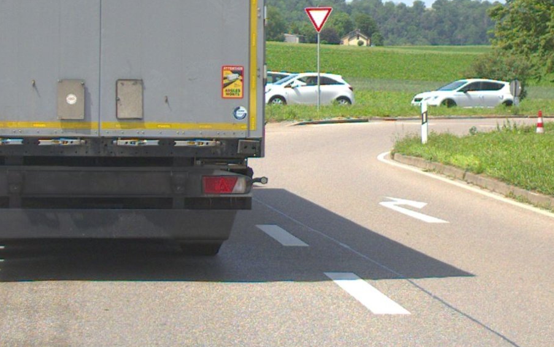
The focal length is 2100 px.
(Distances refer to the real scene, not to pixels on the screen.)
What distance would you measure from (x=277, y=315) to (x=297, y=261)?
4260 millimetres

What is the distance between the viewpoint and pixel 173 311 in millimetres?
14573

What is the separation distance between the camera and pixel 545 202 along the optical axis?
27.8 meters

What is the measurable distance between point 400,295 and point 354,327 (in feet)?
7.19

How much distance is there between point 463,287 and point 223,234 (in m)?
1.95

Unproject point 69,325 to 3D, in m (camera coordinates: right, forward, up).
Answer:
(-1.33, 13.49, -0.96)

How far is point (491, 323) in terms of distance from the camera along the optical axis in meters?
14.0

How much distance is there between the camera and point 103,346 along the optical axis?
12352 mm

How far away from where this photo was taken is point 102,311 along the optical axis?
47.4 ft

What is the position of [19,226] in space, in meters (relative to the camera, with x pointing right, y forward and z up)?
(-1.92, 15.66, -0.39)

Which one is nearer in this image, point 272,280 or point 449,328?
point 449,328

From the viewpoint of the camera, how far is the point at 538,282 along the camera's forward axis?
16799mm

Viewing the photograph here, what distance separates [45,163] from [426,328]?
5757mm

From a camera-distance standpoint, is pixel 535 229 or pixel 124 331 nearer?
pixel 124 331

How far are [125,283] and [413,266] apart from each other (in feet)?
10.3

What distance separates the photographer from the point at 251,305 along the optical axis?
50.3ft

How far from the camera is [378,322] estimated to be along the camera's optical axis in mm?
13832

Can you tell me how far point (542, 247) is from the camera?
20.4 meters

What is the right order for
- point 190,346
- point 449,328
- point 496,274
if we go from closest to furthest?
point 190,346
point 449,328
point 496,274

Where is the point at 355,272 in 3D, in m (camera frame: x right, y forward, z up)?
(0.65, 17.41, -0.81)

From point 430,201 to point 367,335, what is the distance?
49.3 feet

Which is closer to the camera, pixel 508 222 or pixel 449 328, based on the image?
pixel 449 328

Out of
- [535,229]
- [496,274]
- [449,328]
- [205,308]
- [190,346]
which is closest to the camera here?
[190,346]
